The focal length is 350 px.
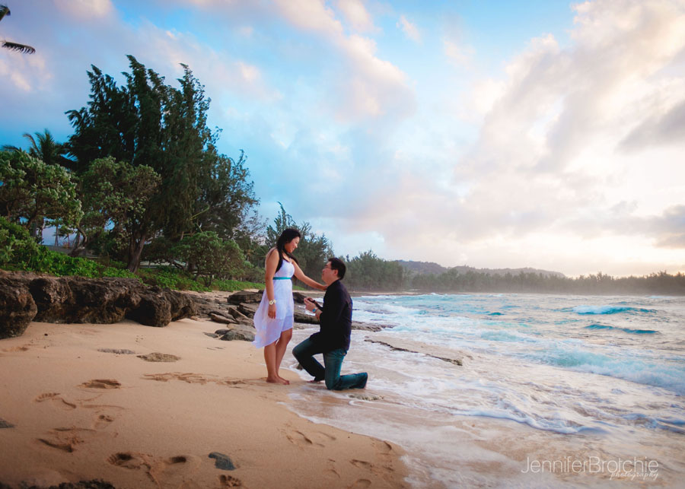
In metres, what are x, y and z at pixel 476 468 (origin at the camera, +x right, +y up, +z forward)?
(0.92, -1.53, 2.36)

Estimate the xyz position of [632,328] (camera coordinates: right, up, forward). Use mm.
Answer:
(11312, -3262, 13477)

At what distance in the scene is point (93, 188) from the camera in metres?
16.3

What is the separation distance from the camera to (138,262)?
69.5ft

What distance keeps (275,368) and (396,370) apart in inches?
90.6

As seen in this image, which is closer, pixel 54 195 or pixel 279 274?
pixel 279 274

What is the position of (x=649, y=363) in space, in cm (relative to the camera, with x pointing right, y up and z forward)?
(613, -238, 690)

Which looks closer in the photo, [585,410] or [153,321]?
[585,410]

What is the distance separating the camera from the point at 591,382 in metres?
5.72

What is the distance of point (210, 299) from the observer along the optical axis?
1717cm

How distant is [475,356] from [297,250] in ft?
158

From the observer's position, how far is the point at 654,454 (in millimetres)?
2990

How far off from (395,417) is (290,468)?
5.15ft

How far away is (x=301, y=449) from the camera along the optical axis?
2.28 m

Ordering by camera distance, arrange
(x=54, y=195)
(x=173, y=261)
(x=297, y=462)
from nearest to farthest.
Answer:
(x=297, y=462), (x=54, y=195), (x=173, y=261)

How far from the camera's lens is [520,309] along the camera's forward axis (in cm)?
2397

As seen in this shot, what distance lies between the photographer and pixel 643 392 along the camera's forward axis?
525 centimetres

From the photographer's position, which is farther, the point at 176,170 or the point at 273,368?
the point at 176,170

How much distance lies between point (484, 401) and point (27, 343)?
5.37 metres

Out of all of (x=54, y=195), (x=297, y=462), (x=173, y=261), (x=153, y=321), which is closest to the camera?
(x=297, y=462)

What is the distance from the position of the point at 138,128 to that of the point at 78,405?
2151 cm

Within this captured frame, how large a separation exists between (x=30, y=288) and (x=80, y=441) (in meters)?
4.04

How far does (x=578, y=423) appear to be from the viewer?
3646 mm
